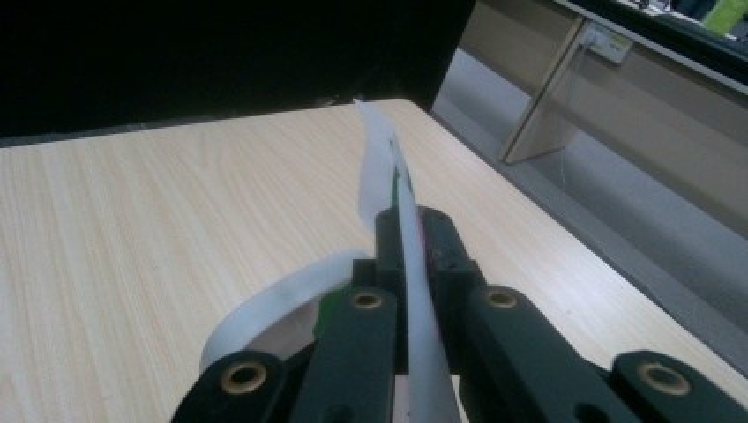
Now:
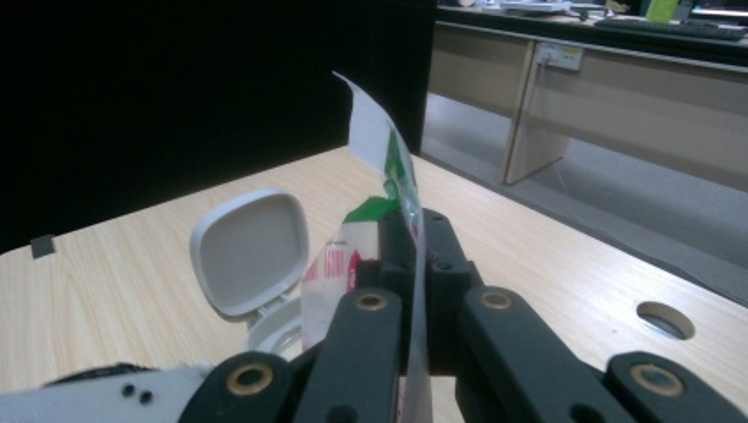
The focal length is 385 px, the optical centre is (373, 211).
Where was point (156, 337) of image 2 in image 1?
[108, 342]
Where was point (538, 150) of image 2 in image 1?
[547, 136]
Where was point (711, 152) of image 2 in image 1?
[720, 185]
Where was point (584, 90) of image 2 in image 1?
[618, 88]
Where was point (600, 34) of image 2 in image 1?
[657, 28]
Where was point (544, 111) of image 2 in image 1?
[568, 99]
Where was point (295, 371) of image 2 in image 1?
on the gripper
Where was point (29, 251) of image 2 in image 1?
out of view
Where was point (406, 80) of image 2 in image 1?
[440, 28]
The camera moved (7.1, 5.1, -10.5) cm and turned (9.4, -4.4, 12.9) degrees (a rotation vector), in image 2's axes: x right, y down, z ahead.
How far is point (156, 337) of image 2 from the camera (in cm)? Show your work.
Match in image 1: (108, 342)
Lens distortion: small
Without the rotation = (108, 342) rotated by (-9.4, 4.4, -12.9) degrees = (173, 465)
Disparity in y = 465 − 337 = 128 px
Pixels from centre = 465 − 211 = 254 px
Depth = (focal length × move down − pixels from centre × move ahead) ÷ disparity = (385 × 5.1 − 254 × (-10.5)) ÷ 128 = (1963.5 − (-2667)) ÷ 128 = 4630.5 ÷ 128 = 36.2 cm
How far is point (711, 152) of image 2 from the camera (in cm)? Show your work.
Match in image 1: (720, 185)
Lens distortion: small
Without the rotation = (720, 185) rotated by (-9.4, 4.4, -12.9) degrees = (763, 163)
Disparity in x = 763 − 711 = 52 px
Pixels from centre = 763 − 373 = 390 px
Depth = (focal length × move right − pixels from centre × move ahead) ÷ disparity = (385 × 7.1 − 390 × (-10.5)) ÷ 52 = (2733.5 − (-4095)) ÷ 52 = 6828.5 ÷ 52 = 131.3 cm
